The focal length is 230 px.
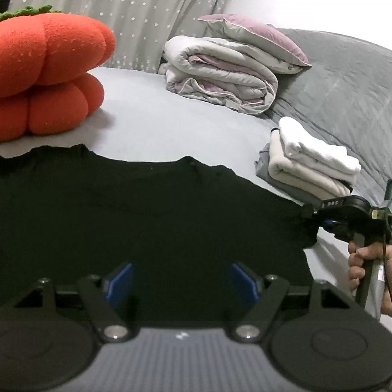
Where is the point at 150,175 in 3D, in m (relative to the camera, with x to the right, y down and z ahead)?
(-0.067, -0.030, 0.325)

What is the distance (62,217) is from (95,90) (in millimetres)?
332

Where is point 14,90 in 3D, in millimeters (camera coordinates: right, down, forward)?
(-258, -162, 222)

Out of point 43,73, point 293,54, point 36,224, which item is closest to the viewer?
point 36,224

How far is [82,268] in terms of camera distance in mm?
174

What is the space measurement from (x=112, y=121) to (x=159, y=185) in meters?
0.247

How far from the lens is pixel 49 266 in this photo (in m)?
0.161

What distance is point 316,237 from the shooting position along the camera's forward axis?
0.352 m

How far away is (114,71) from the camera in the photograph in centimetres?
102.9

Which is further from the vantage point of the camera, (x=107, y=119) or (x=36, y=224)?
(x=107, y=119)

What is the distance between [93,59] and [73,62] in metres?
0.039

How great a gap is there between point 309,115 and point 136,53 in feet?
5.909

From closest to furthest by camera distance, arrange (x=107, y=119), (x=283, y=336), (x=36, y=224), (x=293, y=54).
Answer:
1. (x=283, y=336)
2. (x=36, y=224)
3. (x=107, y=119)
4. (x=293, y=54)

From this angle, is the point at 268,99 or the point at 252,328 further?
the point at 268,99

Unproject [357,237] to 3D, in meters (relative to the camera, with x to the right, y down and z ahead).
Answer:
(0.242, 0.057, 0.270)

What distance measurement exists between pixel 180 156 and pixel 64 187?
22.9 centimetres

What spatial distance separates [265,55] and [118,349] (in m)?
1.146

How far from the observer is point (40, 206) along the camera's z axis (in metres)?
0.201

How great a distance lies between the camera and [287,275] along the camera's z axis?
25.1 centimetres

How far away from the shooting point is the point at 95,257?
0.617ft

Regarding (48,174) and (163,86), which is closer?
(48,174)

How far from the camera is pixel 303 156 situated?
0.410 m

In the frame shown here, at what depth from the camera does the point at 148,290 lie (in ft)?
0.604
